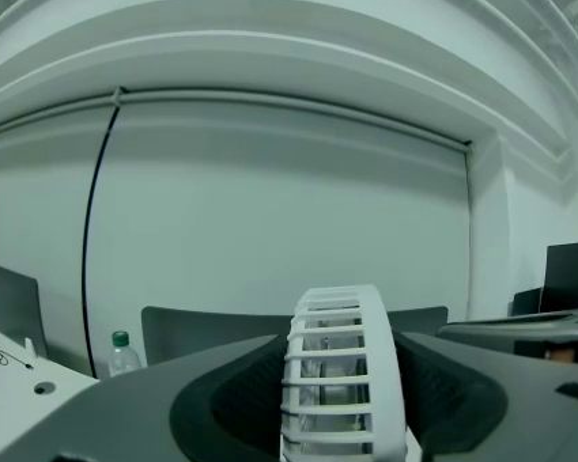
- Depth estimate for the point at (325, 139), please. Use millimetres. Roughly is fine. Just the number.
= 786
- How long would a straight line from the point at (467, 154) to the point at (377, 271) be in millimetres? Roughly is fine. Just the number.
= 851
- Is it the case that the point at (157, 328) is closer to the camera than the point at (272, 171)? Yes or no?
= yes
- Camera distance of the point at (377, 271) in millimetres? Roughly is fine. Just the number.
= 736
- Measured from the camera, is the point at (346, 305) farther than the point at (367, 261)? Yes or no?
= no
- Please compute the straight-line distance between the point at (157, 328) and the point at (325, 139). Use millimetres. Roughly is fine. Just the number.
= 824
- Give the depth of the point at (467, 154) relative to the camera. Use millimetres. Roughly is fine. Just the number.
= 814
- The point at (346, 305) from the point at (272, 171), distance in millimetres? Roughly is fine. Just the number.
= 719
